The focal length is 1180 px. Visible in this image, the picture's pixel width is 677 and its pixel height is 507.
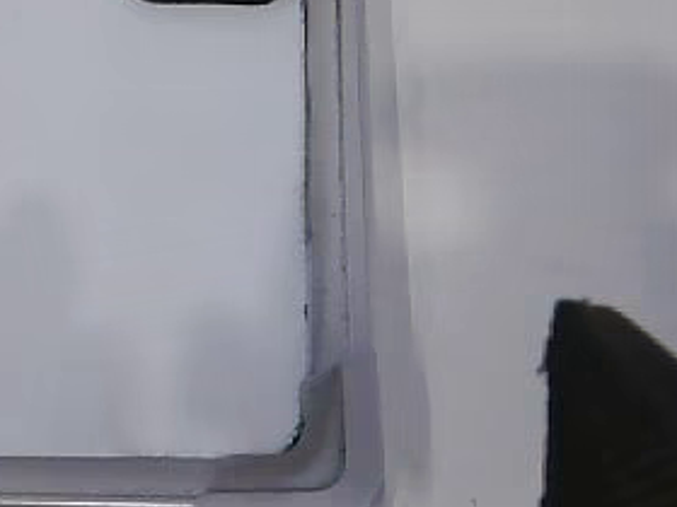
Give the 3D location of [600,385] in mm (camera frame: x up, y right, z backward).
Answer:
(-11, 23, -108)

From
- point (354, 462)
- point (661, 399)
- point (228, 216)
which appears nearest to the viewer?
point (661, 399)

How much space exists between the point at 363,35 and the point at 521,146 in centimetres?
6.3

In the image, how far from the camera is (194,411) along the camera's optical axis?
0.310 metres

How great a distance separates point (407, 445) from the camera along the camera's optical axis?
1.024 feet

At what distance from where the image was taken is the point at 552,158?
361 mm

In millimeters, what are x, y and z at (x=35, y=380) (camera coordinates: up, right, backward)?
(-33, -79, -311)

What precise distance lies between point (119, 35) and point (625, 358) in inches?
11.63

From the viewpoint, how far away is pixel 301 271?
1.091 feet

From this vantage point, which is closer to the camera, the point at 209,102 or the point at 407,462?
the point at 407,462

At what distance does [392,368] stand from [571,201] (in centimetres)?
7.7

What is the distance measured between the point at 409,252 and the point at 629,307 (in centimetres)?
6.2

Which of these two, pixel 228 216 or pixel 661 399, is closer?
pixel 661 399

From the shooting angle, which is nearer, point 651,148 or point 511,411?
point 511,411

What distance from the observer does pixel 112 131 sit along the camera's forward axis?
0.354 meters

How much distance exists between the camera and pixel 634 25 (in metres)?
0.391

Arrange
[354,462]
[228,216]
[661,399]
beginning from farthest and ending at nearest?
1. [228,216]
2. [354,462]
3. [661,399]

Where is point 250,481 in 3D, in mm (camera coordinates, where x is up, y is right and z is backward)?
(-55, -22, -294)

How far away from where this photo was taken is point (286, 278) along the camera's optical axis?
33.1cm

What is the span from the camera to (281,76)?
0.368 meters

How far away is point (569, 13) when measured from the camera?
0.392 m

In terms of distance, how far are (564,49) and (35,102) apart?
0.169 meters
